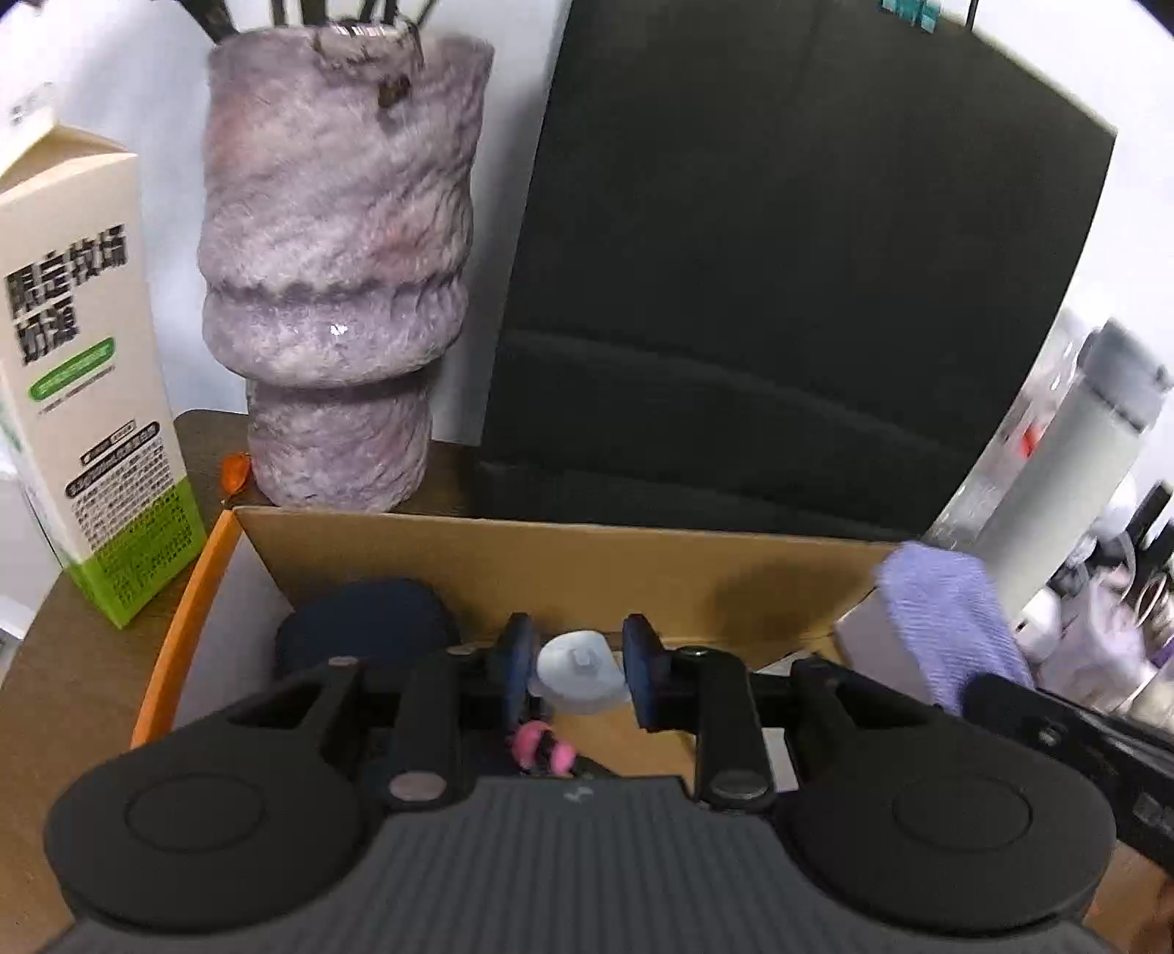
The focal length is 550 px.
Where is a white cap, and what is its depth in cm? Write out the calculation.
Pixel: (577, 670)
Endpoints: (566, 633), (590, 714)
Apparent size = √((590 - 566)² + (714 - 633)²) = 84 px
Real size ≈ 2.2 cm
Depth = focal length · real size / apparent size = 550 · 2.2 / 84 = 14.4 cm
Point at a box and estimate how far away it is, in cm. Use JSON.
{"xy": [558, 547], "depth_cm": 20.8}
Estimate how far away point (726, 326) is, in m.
0.205
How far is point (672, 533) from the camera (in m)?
0.214
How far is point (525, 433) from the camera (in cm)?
23.0
